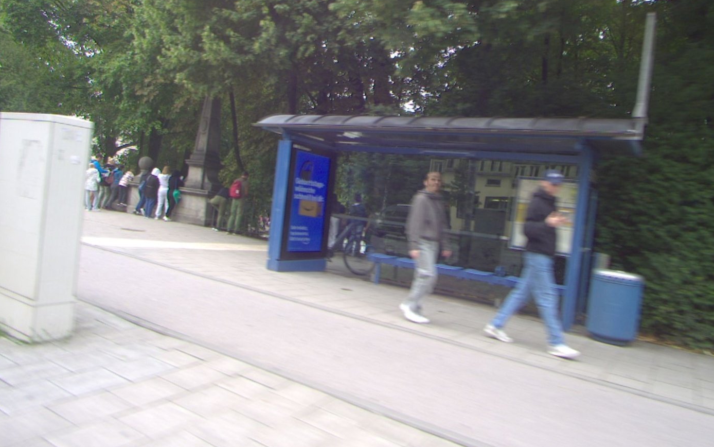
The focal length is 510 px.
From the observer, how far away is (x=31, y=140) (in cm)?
2505

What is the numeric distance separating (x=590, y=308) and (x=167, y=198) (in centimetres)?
1307

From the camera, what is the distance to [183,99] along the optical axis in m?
17.6

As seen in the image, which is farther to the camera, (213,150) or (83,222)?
(213,150)

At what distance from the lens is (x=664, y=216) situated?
6.88 metres

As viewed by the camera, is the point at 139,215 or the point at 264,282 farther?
the point at 139,215

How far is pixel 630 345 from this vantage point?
5.99 meters

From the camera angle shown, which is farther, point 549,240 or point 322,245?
point 322,245

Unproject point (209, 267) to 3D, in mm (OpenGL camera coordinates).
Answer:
(-2226, -636, -7773)

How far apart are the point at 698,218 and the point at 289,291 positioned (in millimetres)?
5403

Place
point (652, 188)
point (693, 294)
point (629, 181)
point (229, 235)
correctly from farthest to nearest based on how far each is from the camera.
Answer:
point (229, 235), point (629, 181), point (652, 188), point (693, 294)

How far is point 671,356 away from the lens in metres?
5.74

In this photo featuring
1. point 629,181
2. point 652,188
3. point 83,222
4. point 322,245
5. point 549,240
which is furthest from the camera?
point 322,245

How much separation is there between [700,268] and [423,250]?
12.4ft

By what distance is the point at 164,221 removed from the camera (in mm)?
15117

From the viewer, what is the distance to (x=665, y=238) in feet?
22.2

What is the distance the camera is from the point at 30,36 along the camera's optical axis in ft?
92.3

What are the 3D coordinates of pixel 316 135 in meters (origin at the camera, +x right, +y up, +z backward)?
(-0.72, 1.49, -8.97)

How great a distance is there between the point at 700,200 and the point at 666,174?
1.76 ft

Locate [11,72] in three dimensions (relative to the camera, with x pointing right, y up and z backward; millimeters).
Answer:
(-17885, 7535, -26971)

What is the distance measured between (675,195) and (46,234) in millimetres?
7110

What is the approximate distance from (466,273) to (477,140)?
2.02m

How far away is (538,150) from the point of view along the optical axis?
7.42m
